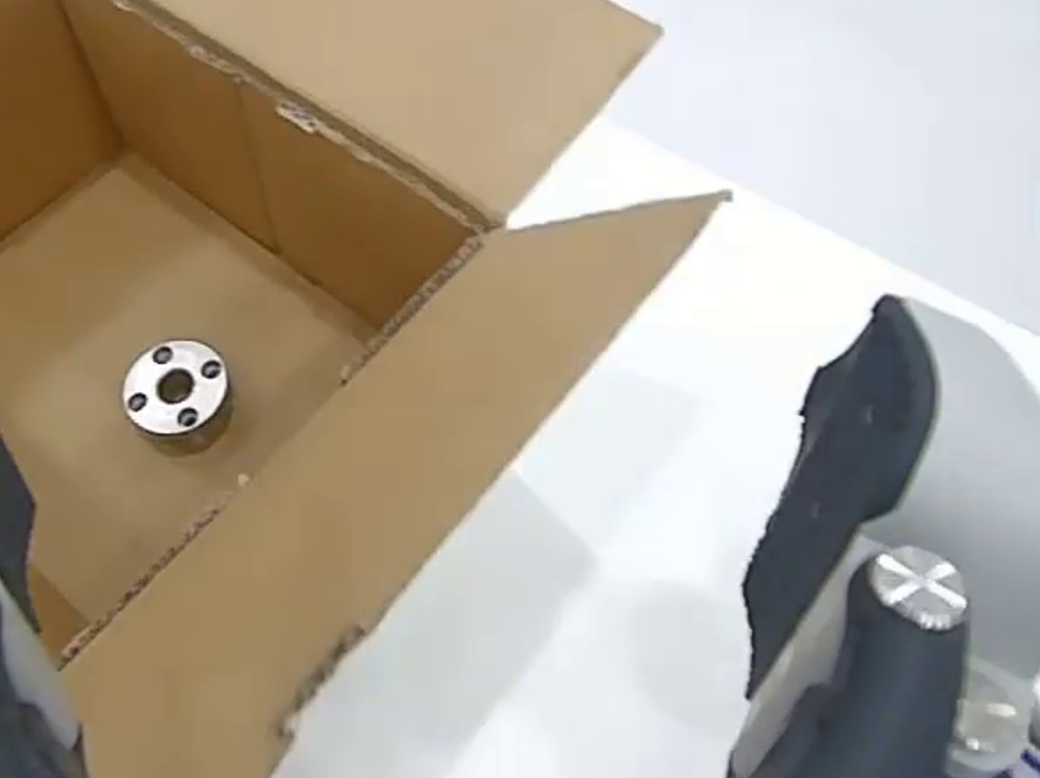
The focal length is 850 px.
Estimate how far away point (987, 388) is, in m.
0.09
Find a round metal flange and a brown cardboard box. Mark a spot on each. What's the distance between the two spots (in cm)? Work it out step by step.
Round metal flange: pixel (176, 388), depth ≈ 46.4 cm
Brown cardboard box: pixel (256, 107), depth ≈ 40.9 cm
Gap in the image plane ≈ 15.1 cm
Depth gap = 46.4 - 40.9 = 5.5 cm
Straight-line distance = sqrt(gap in the image plane^2 + depth gap^2) = sqrt(15.1^2 + 5.5^2) = 16.1 cm
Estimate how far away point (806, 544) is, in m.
0.09
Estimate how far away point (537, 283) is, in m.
0.27
